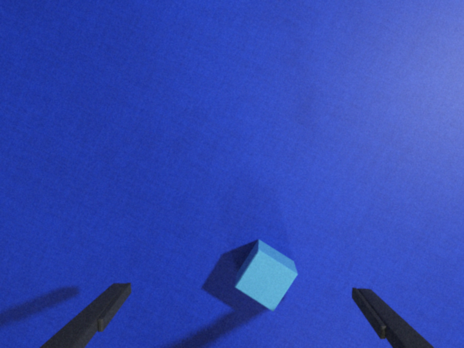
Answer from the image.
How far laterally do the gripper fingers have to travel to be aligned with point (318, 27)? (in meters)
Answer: 0.038 m right
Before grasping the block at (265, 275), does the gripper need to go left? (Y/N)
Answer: N
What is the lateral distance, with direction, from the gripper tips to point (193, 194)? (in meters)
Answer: 0.025 m left
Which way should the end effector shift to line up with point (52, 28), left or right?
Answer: left
